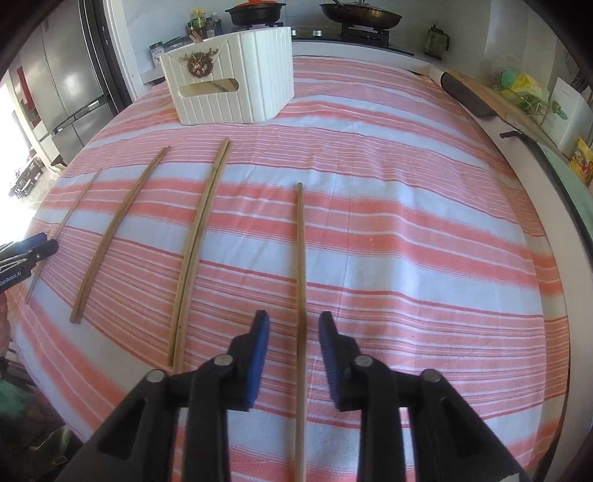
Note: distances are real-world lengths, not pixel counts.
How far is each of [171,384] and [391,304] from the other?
0.13m

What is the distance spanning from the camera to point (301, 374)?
11.5 cm

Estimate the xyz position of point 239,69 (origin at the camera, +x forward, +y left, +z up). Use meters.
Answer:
(0.185, 0.059, 0.208)

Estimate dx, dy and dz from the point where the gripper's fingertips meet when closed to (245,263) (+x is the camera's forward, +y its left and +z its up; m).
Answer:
(0.024, 0.033, 0.031)

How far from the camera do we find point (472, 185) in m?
0.19

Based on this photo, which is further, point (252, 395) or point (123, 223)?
point (123, 223)

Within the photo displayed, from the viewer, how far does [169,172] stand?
21.2 centimetres

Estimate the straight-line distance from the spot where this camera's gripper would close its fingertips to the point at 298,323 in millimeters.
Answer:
4

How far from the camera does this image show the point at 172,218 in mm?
178

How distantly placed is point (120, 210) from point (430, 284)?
0.962ft

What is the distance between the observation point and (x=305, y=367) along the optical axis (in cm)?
11.7

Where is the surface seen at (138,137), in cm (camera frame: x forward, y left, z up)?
(27.6, 25.6, 19.7)

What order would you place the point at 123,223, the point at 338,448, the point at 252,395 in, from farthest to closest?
the point at 123,223
the point at 338,448
the point at 252,395

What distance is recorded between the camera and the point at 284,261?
153mm

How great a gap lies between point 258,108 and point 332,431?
0.31 meters

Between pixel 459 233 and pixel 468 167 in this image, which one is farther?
pixel 468 167

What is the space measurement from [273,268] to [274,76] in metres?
0.24

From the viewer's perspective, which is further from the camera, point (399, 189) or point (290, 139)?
point (290, 139)

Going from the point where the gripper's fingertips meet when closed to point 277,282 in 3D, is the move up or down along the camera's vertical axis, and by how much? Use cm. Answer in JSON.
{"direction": "up", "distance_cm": 2.0}

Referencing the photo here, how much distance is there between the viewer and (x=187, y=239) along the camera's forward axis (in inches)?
6.52

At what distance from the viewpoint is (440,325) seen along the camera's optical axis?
0.12m

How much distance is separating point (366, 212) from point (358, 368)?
128mm

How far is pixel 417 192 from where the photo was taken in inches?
7.08

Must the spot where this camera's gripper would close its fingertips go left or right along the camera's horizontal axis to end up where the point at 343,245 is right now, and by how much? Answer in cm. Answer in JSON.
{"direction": "right", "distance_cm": 3.4}

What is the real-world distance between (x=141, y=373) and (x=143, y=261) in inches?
3.49

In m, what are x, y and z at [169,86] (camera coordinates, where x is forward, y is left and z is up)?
(0.214, 0.171, 0.236)

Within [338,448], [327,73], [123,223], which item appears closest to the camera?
[338,448]
